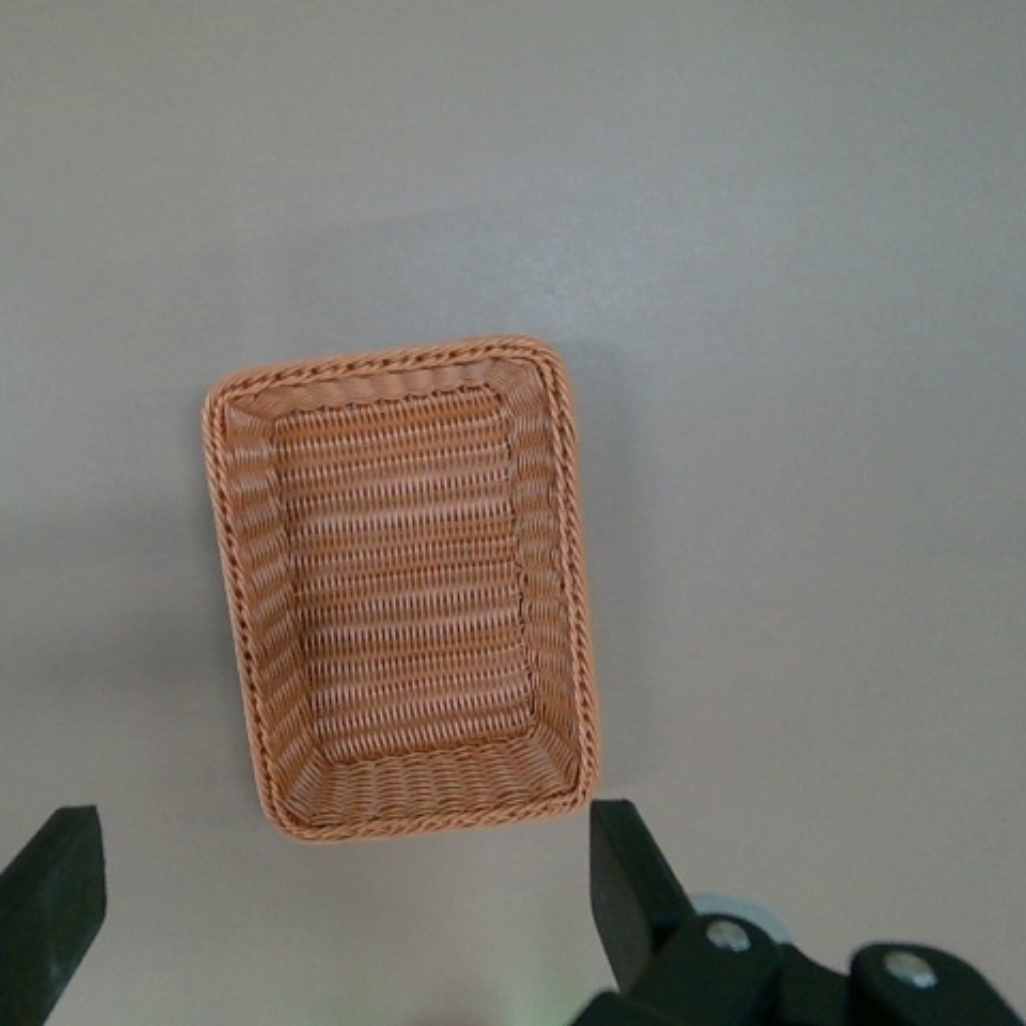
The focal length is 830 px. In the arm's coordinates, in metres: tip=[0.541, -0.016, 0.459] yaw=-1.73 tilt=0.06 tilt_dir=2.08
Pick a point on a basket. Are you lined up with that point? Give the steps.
Basket: at (394, 490)
Where the gripper would land: (411, 504)
Offset right in the picture ~ -0.012 m
Offset up in the picture ~ 0.010 m
Picture right, in the arm's axes = (cos(yaw), sin(yaw)) = (cos(-1.73), sin(-1.73)) = (-0.159, -0.987)
Picture up, in the arm's axes = (-sin(yaw), cos(yaw)) = (0.987, -0.159)
Move = offset right * picture right + offset up * picture up = -0.012 * (-0.159, -0.987) + 0.010 * (0.987, -0.159) = (0.012, 0.010) m
Goal = tip + move = (0.541, -0.016) + (0.012, 0.010) = (0.553, -0.006) m
Distance to move = sqrt(0.012**2 + 0.010**2) = 0.016 m
Lined up (within 0.02 m)? 0.016 < 0.02, so yes
